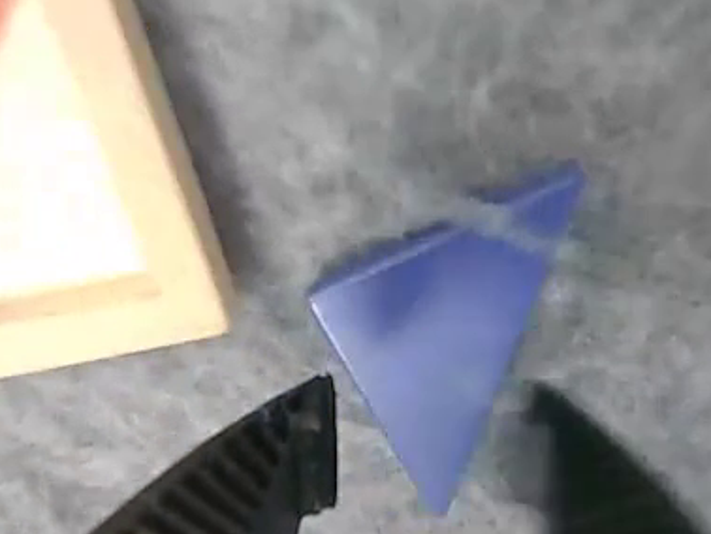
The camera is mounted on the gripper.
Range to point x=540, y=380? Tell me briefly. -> Its depth is about 144 mm.
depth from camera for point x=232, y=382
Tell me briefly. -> I'd say 149 mm.
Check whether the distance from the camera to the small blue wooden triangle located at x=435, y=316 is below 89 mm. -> No
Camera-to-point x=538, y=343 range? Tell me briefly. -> It's roughly 141 mm from the lens.
